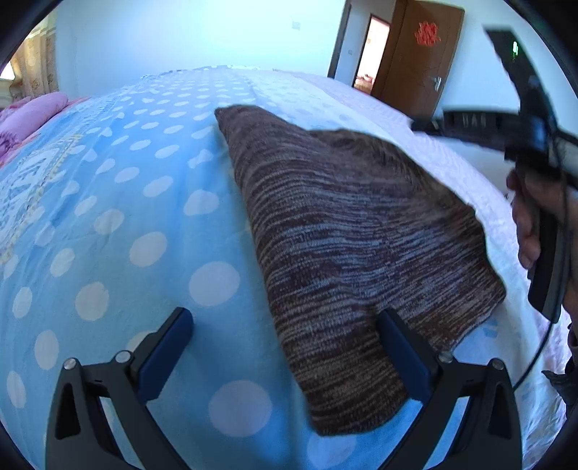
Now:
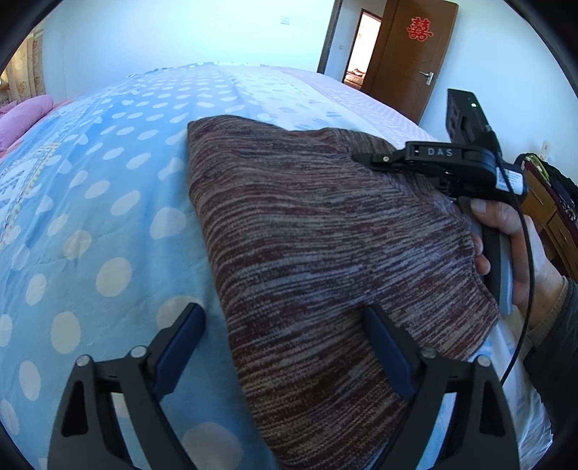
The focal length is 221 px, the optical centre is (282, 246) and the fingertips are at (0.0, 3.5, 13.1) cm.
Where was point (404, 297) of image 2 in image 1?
[417, 271]
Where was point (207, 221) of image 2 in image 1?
[255, 190]
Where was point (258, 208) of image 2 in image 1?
[302, 180]
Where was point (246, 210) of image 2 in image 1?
[292, 181]
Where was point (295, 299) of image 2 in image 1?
[331, 259]
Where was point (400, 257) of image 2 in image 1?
[412, 237]
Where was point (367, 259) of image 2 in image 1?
[385, 236]
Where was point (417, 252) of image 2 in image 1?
[427, 233]
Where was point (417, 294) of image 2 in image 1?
[428, 270]
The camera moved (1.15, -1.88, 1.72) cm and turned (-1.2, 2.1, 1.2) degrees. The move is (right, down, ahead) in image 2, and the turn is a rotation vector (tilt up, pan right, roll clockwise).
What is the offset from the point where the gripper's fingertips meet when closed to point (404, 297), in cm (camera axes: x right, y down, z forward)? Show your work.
Match in image 1: (417, 271)
Lens distortion: too large to triangulate
Estimated depth ≈ 11.1 cm
Right of the camera ≈ 7.0 cm
Down from the camera ≈ 2.9 cm
From the fingertips = (right, down, depth) - fingertips = (7.0, 2.9, 11.1) - (0.0, 3.5, 13.1) = (7.0, -0.6, -2.0) cm
Between the fingers? no
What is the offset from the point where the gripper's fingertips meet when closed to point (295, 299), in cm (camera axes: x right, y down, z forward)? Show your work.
Match in image 1: (331, 259)
Lens distortion: small
Without the rotation = (331, 259) rotated by (1.2, -2.1, -1.2) degrees = (323, 253)
Shift in y = 253 - 299 = -46 px
Pixels from centre = 253 - 246 = 7 px
Depth = (focal length * move down - pixels from centre * move ahead) / shift = (221 * (-1.88) - 7 * 1.72) / (-46) = (-415.48 - 12.04) / (-46) = -427.52 / (-46) = 9.3 cm
Right of the camera = (x - centre x) * depth / focal length = (295 - 282) * 9.3 / 221 = 0.5 cm
Down from the camera = (y - centre y) * depth / focal length = (299 - 246) * 9.3 / 221 = 2.2 cm
From the fingertips = (right, down, depth) - fingertips = (0.5, 2.2, 9.3) - (0.0, 3.5, 13.1) = (0.5, -1.3, -3.8) cm
Between the fingers? no
